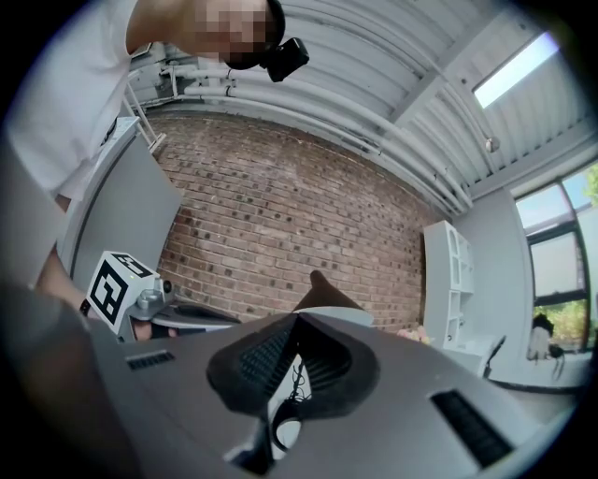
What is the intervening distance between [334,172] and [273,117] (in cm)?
85.0

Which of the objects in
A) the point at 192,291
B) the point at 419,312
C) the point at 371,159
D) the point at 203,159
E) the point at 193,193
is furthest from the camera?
the point at 371,159

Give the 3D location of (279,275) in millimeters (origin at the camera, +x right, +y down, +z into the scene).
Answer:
(-122, 216, 817)

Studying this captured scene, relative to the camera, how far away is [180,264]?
67.1 cm

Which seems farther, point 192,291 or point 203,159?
point 203,159

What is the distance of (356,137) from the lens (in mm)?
1150

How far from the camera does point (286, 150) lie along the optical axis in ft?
3.535

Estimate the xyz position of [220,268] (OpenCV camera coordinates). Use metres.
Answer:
(-0.458, 0.171, 0.733)

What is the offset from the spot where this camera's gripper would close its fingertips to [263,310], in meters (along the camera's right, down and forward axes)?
(-0.206, 0.352, 0.635)

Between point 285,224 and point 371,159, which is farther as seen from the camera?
point 371,159

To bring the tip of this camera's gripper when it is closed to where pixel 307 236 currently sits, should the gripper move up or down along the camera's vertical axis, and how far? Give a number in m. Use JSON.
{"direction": "up", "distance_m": 0.072}

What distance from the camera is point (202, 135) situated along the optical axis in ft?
3.008

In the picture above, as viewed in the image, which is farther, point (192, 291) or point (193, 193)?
point (193, 193)

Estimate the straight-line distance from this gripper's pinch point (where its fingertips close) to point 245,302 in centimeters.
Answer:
75.4

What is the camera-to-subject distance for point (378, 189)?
4.210 ft

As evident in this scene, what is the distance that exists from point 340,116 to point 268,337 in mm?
1504

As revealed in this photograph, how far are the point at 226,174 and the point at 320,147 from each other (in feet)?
2.894

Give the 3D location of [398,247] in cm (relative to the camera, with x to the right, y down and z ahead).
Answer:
(91.3, 7.8, 116.1)

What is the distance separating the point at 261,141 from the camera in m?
1.037

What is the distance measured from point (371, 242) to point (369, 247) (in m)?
0.047

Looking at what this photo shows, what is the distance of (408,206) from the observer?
54.65 inches

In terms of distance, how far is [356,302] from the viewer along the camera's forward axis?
2.990 ft

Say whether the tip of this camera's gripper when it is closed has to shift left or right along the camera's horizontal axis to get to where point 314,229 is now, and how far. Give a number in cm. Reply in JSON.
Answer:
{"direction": "right", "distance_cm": 10.2}

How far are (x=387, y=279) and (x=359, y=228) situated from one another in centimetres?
48.4

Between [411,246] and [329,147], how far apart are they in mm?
1301

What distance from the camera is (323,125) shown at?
1084 millimetres

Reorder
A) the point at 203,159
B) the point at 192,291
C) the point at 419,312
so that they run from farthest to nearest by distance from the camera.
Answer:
the point at 419,312, the point at 203,159, the point at 192,291
